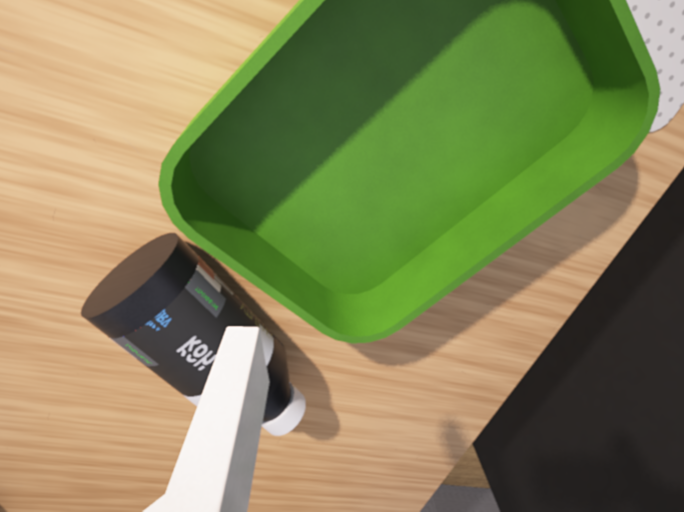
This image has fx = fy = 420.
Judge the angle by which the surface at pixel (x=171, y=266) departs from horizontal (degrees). About 65°
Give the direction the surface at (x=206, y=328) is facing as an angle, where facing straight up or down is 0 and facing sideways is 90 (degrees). About 45°
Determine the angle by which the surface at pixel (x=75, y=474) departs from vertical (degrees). About 90°
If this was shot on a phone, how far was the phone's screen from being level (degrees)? About 33°
